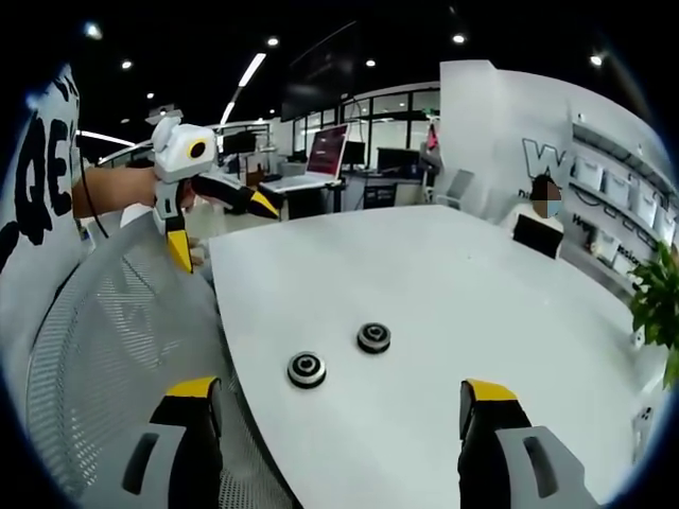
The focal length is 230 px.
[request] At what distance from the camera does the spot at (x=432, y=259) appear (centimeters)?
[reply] Close to 50 cm.
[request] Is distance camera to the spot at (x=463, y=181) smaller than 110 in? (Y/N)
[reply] Y
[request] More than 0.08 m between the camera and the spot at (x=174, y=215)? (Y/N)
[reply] Y
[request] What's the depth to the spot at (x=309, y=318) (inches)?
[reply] Approximately 12 in.
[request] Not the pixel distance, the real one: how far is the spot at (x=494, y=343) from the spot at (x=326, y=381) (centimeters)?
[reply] They're about 25 cm apart.
